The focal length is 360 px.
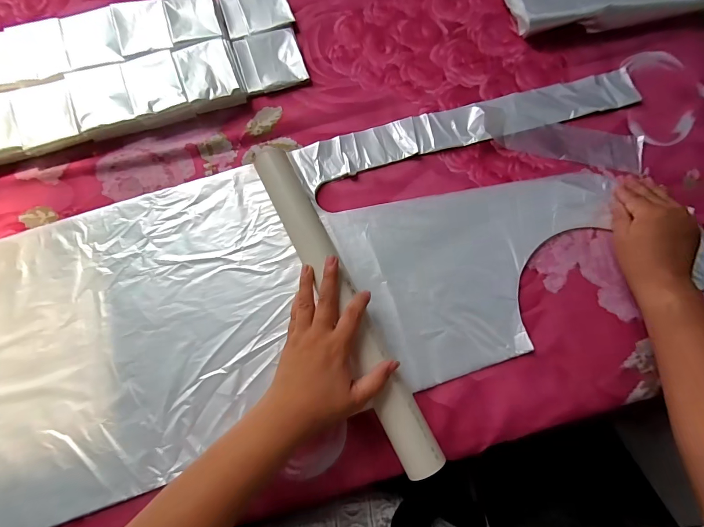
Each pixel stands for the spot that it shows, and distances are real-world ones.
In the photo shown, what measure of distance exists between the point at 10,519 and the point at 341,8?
0.67 metres

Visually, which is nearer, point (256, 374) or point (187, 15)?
point (256, 374)

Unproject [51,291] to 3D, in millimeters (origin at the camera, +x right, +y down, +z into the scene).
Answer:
(-329, 30, 390)

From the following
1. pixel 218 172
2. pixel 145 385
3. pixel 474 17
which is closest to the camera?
pixel 145 385

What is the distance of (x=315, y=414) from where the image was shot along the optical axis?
0.989 feet

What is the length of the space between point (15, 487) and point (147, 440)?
0.12 metres

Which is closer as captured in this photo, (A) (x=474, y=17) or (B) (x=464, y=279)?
(B) (x=464, y=279)

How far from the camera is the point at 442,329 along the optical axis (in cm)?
38.4

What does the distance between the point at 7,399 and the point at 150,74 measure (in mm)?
385

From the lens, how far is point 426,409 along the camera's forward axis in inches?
14.28

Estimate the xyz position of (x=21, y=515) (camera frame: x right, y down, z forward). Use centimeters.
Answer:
(-30.6, 23.3, 32.9)

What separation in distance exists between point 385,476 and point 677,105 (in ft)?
1.83

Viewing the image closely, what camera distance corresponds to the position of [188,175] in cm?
42.8

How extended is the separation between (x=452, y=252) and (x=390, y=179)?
0.374ft

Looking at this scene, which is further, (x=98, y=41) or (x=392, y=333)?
(x=98, y=41)

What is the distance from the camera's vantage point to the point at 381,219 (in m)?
0.41

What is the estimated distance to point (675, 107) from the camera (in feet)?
1.46

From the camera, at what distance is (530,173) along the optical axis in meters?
0.43

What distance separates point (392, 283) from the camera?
394 mm

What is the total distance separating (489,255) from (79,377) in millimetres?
454

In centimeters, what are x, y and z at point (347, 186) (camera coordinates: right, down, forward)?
(-0.5, -9.1, 42.4)

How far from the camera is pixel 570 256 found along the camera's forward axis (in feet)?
1.33

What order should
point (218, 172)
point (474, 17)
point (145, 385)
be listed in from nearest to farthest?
1. point (145, 385)
2. point (218, 172)
3. point (474, 17)
